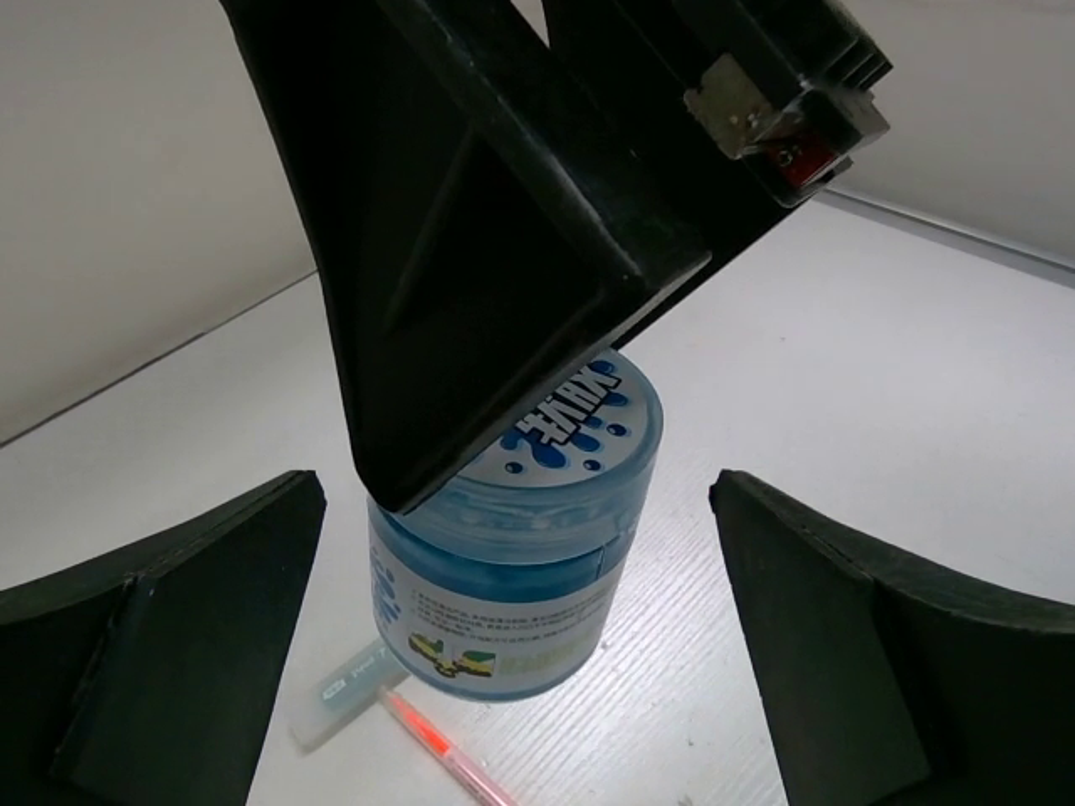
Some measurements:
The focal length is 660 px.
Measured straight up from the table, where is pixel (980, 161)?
~3.6 cm
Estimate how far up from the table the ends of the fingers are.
~22.5 cm
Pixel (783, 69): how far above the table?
~31.6 cm
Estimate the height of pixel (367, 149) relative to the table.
~30.8 cm
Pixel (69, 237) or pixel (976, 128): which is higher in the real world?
pixel (69, 237)
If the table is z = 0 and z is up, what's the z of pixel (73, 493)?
~0.0 cm
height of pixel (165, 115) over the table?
~17.0 cm
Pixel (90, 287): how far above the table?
~7.4 cm
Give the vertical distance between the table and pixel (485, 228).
~30.2 cm
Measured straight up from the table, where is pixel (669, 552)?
~0.0 cm
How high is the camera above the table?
~34.4 cm
